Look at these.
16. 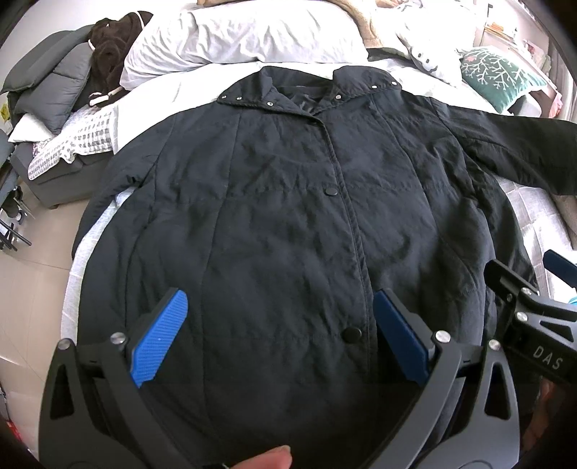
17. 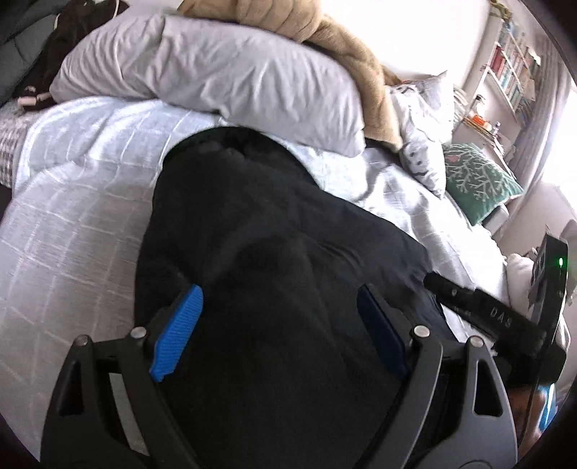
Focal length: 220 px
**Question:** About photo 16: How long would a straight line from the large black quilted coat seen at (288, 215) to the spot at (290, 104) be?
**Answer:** approx. 255 millimeters

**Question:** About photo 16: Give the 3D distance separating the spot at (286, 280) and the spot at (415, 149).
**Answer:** approx. 286 millimeters

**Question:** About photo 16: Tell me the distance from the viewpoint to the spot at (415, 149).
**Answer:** approx. 290 millimeters

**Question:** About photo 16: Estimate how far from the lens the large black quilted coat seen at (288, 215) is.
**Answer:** approx. 239 millimeters

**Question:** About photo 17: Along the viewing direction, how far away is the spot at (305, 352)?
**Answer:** approx. 95 millimeters

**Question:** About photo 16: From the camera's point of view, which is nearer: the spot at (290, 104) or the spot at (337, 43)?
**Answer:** the spot at (290, 104)

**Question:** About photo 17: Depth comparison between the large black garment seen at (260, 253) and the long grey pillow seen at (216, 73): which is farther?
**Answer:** the long grey pillow

